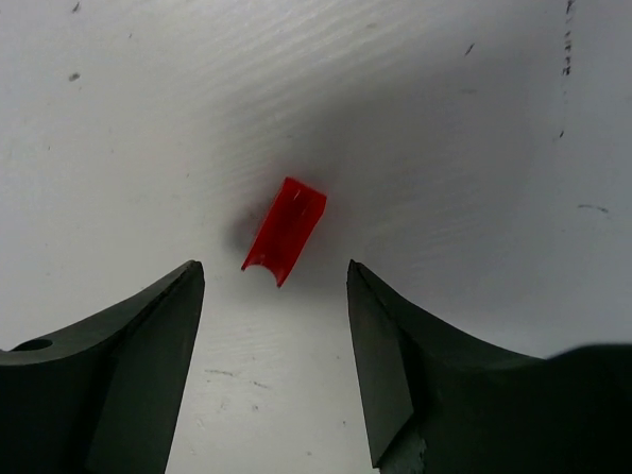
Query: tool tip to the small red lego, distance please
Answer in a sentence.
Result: The distance from the fingertips to the small red lego is 2.5 cm.
